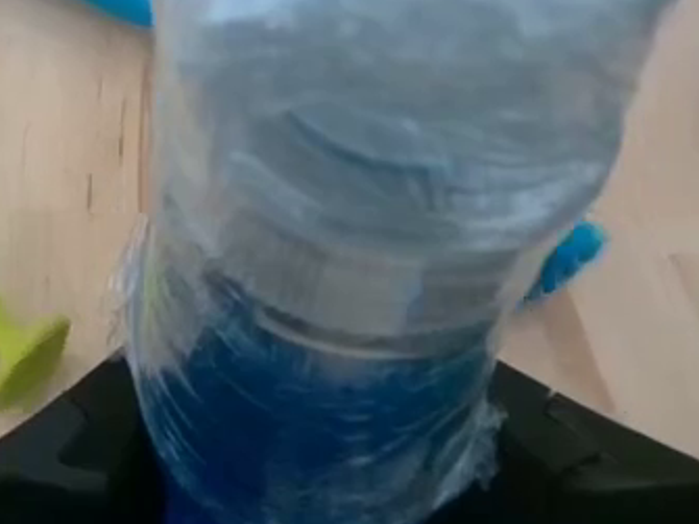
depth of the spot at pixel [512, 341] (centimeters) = 22.9
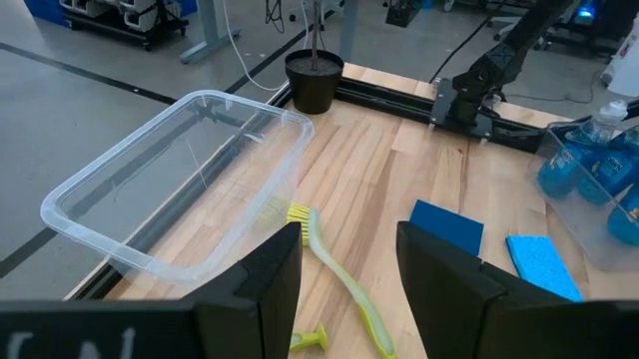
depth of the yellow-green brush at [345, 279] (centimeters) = 40.5
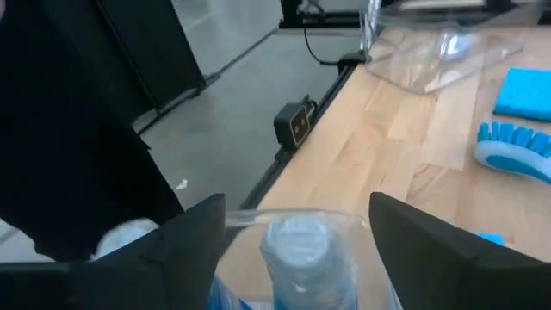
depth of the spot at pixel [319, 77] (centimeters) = 226.8
